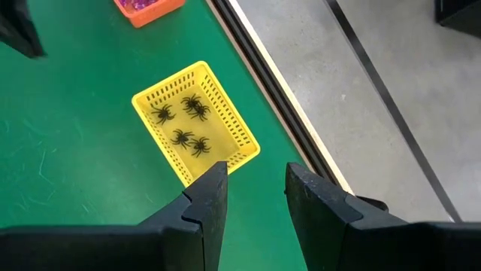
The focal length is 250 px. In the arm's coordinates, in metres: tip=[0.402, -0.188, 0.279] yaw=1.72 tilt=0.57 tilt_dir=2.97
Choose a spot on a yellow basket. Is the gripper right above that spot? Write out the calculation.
Yellow basket: pixel (197, 123)
Where the gripper would land: (210, 178)
Error right in the picture ≈ -0.023 m
Error up in the picture ≈ 0.083 m
Picture right, in the arm's axes = (cos(yaw), sin(yaw)) = (cos(1.72), sin(1.72)) = (-0.149, 0.989)
Picture up, in the arm's axes = (-sin(yaw), cos(yaw)) = (-0.989, -0.149)
Move = error right × picture right + error up × picture up = -0.023 × (-0.149, 0.989) + 0.083 × (-0.989, -0.149) = (-0.079, -0.035) m
Goal = tip + move = (0.402, -0.188) + (-0.079, -0.035) = (0.323, -0.223) m
Length of the move = √((-0.079)² + (-0.035)²) = 0.086 m
Lined up (within 0.02 m)? 0.086 ≥ 0.02, so no
